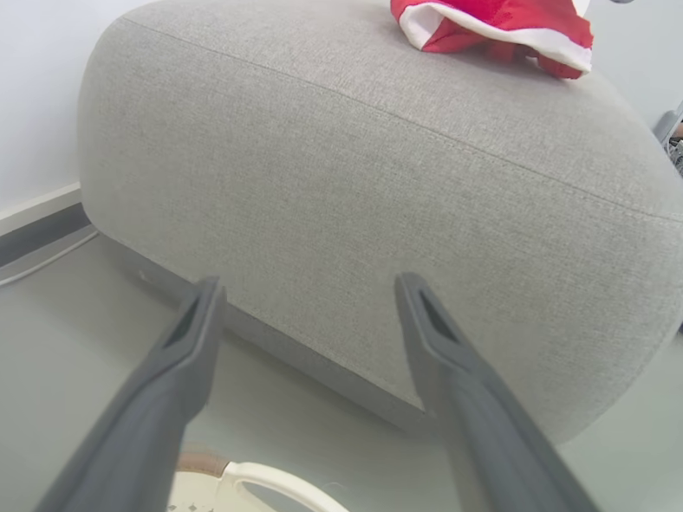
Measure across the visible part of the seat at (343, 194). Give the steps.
Actual span ≈ 52.6 cm
Edges: (79, 97), (681, 318)
Span in the image = √((681 − 79)² + (318 − 97)²) = 641 px
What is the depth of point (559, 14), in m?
0.341
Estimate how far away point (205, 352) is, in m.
0.087
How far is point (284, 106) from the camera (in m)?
0.317
